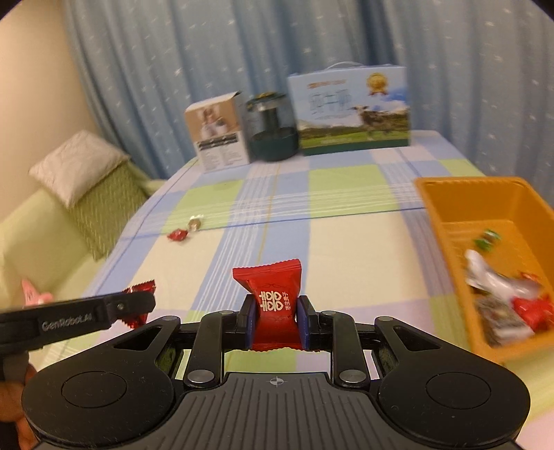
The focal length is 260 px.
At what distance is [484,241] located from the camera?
266 mm

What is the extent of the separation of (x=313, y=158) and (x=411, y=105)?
38.6cm

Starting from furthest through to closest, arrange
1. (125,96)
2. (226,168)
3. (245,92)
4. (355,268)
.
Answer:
(125,96) → (245,92) → (226,168) → (355,268)

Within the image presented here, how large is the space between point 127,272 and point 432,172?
615 millimetres

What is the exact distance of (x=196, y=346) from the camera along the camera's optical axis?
70mm

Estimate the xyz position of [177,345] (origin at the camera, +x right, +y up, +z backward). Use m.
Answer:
(-0.035, -0.037, -0.082)

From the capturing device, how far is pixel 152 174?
139.9cm

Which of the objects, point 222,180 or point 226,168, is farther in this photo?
point 226,168

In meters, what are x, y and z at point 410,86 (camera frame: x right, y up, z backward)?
(0.395, 0.451, -0.593)

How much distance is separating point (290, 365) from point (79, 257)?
1.34 metres

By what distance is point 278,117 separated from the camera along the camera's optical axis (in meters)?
0.59

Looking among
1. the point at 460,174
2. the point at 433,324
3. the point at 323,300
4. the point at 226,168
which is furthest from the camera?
the point at 226,168

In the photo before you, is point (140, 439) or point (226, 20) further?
point (226, 20)

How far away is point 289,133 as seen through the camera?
1.951 ft

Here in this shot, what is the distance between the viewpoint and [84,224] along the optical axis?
1.00 meters

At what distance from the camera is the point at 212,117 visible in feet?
1.90

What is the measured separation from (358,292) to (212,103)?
54.2cm

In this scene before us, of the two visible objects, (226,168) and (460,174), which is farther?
(226,168)

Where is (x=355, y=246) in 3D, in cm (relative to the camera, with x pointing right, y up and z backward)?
(10.8, -1.0, -34.4)

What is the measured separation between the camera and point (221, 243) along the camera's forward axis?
417 mm

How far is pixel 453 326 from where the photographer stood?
216mm

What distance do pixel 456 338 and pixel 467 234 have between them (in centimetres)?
17.1

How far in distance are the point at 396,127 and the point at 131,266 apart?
0.65 metres
